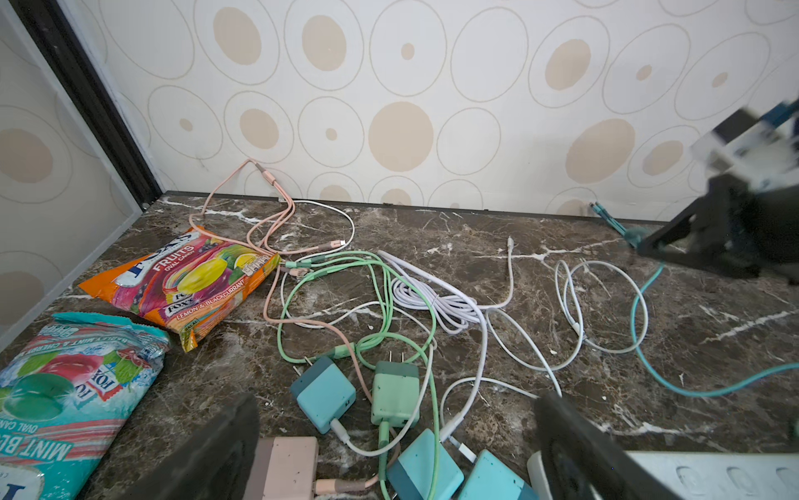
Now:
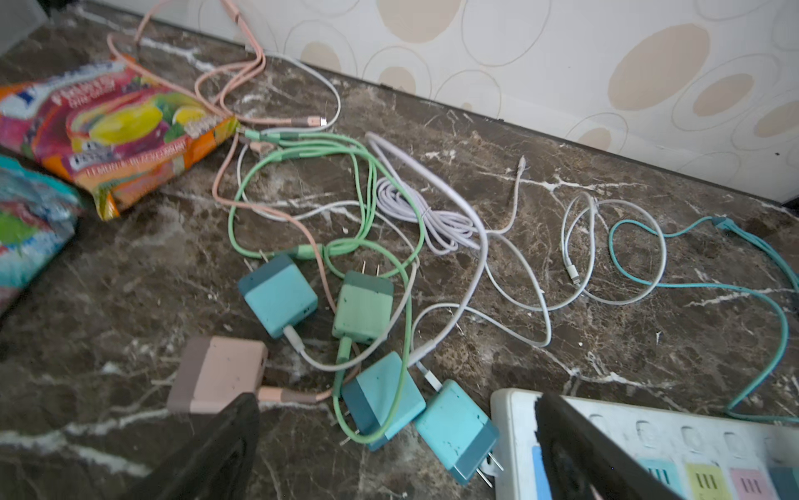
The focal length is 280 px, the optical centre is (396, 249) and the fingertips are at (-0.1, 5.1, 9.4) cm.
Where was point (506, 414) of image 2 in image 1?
[542, 479]
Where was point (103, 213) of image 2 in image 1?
[186, 346]
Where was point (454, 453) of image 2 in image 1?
out of view
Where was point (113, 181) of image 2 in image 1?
[194, 320]
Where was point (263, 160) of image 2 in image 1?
[300, 282]
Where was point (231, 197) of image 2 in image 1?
[278, 316]
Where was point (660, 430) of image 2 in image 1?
[704, 474]
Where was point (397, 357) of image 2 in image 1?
[430, 433]
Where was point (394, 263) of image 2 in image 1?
[415, 348]
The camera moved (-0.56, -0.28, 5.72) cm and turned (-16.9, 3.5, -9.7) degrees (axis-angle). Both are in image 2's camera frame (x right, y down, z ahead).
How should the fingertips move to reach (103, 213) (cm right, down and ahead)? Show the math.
Match in image 1: (186, 346)
Lens distortion: small
Corrected for the turn = (186, 346) rotated by (16.9, -3.5, 9.7) degrees = (160, 225)
Shift in x = 160 − 103 = 57 px
Pixels from centre = 160 − 396 = -236 px
Depth = (focal length × move right − pixels from centre × move ahead) ÷ shift = (280 × (-0.56) − (-236) × 5.72) ÷ 57 = (-156.8 − (-1349.92)) ÷ 57 = 1193.12 ÷ 57 = 20.9 cm
Right of the camera = (x − centre x) × depth ÷ focal length = (103 − 396) × 20.9 ÷ 280 = -21.9 cm
Down from the camera = (y − centre y) × depth ÷ focal length = (213 − 249) × 20.9 ÷ 280 = -2.7 cm
From the fingertips = (right, down, depth) − fingertips = (-21.9, -2.7, 20.9) − (-0.1, 5.1, 9.4) = (-21.8, -7.8, 11.5) cm
Between the fingers? no
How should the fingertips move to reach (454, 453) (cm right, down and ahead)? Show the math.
Match in image 1: out of view, so can't triangulate
Estimated depth ≈ 18.1 cm
Right of the camera ≈ 3.8 cm
Down from the camera ≈ 12.3 cm
From the fingertips = (right, down, depth) − fingertips = (3.8, 12.3, 18.1) − (-0.1, 5.1, 9.4) = (3.9, 7.2, 8.7) cm
Between the fingers? no
